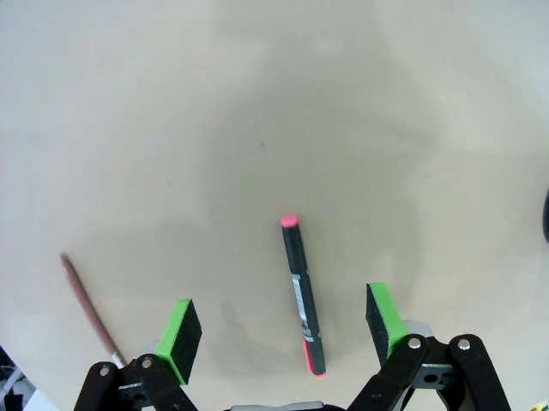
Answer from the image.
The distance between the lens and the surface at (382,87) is 142 mm.
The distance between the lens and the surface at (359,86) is 142 mm.
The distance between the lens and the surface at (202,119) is 152 mm.
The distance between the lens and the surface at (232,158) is 160 mm.
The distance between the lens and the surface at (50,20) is 126 mm.
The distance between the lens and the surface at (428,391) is 238 mm.
